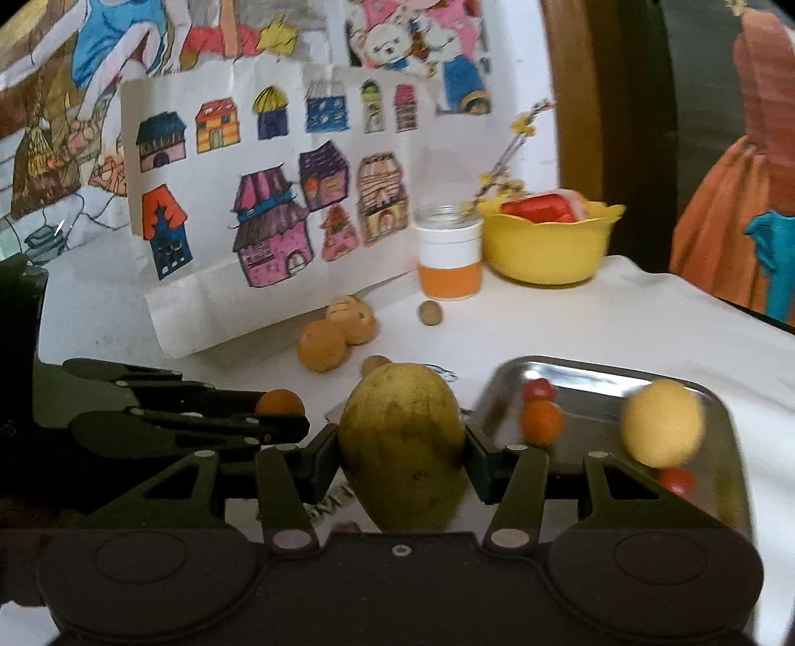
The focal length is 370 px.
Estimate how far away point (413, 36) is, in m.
0.349
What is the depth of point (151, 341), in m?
0.289
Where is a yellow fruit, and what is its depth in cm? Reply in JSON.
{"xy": [401, 436], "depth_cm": 11.4}
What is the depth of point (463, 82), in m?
0.425
